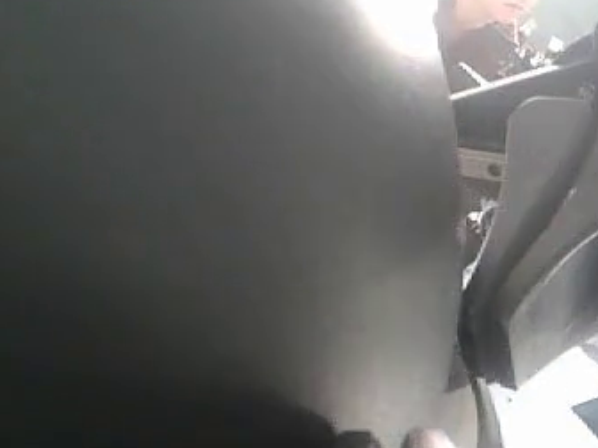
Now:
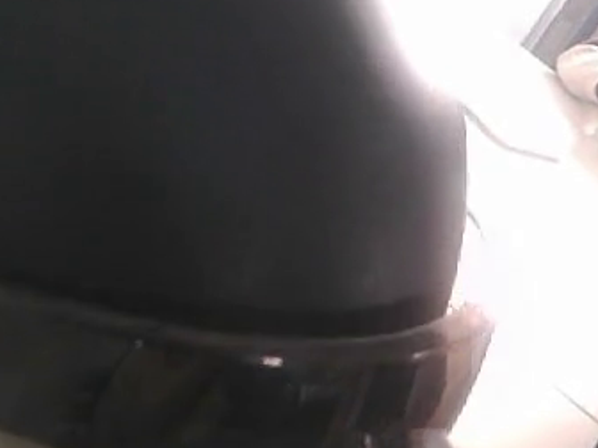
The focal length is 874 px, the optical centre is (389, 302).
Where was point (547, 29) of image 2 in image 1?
out of view
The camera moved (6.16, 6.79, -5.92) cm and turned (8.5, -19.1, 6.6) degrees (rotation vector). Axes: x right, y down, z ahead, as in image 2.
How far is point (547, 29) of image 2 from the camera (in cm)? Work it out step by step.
Same point in image 1: out of view, so can't triangulate
Estimated depth ≈ 220.2 cm
